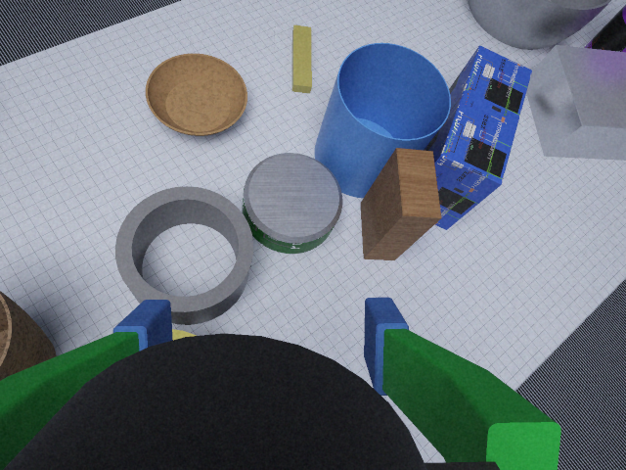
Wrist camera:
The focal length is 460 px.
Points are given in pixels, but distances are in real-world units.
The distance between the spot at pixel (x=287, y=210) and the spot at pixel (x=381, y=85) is 151 millimeters.
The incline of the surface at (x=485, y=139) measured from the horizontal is 0°.
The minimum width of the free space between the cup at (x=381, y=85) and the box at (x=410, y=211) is 4 millimeters.
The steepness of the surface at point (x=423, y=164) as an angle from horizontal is 0°.
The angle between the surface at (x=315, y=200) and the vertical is 90°.
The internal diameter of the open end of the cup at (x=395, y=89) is 91 millimeters.
